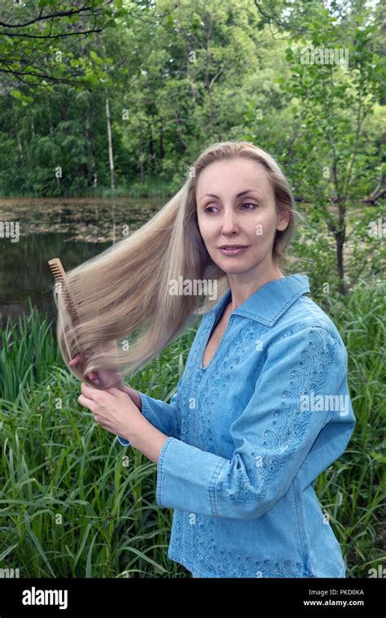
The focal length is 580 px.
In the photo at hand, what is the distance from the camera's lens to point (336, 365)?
3.06 feet

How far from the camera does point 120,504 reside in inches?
75.4

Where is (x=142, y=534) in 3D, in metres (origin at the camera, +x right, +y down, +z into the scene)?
(-0.18, 0.80, 2.07)

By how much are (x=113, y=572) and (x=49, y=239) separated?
476 centimetres

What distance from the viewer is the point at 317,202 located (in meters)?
3.94

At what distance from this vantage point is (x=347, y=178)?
4070 millimetres

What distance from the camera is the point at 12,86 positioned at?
4.16m

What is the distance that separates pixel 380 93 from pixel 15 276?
3754 millimetres

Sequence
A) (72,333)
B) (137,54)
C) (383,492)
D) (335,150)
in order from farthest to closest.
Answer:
(137,54) → (335,150) → (383,492) → (72,333)

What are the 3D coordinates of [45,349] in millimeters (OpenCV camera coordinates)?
(-807, 220, 3193)

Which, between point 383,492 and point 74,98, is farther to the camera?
point 74,98

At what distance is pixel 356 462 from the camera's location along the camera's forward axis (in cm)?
244

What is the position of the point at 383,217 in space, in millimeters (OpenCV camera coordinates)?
(1325, -639, 4074)

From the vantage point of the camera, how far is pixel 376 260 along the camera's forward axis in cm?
406

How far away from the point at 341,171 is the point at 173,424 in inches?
126

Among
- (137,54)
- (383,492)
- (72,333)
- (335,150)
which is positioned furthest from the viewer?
(137,54)

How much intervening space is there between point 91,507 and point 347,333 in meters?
1.85

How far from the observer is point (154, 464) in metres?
2.12

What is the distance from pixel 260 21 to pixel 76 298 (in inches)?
260

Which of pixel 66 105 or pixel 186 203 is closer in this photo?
pixel 186 203

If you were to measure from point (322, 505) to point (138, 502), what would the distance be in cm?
70

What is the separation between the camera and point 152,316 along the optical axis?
121 centimetres

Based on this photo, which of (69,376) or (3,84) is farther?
(3,84)
